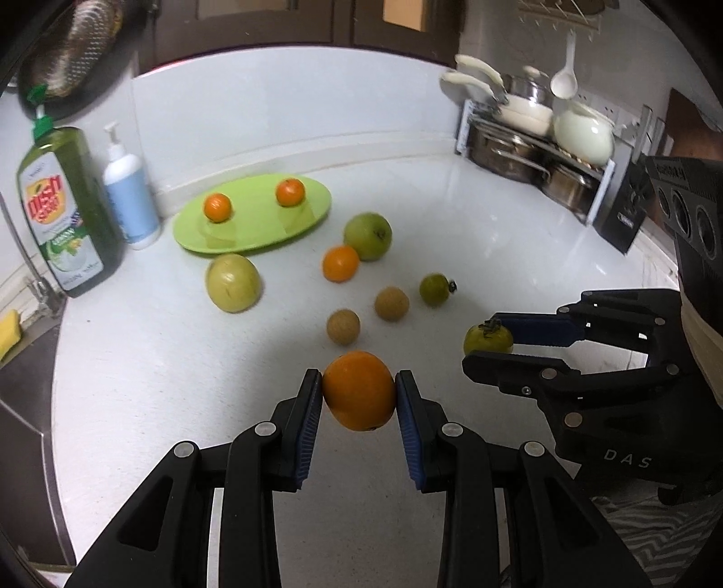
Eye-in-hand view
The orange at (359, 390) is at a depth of 10.7cm.
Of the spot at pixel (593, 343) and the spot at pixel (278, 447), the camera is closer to the spot at pixel (278, 447).
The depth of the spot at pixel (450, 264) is 29.8cm.
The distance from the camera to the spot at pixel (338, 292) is 25.8cm.
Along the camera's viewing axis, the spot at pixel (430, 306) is 25.1cm out.
